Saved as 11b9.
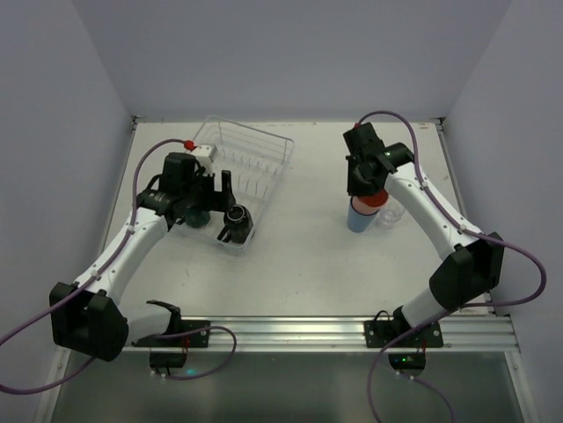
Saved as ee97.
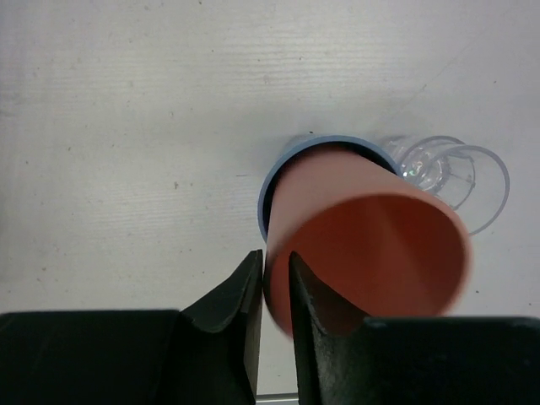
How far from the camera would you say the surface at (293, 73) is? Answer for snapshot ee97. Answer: About 28.5 centimetres
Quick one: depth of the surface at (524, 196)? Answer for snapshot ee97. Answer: About 32.5 centimetres
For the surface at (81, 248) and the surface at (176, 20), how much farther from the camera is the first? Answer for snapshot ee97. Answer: About 6.4 centimetres
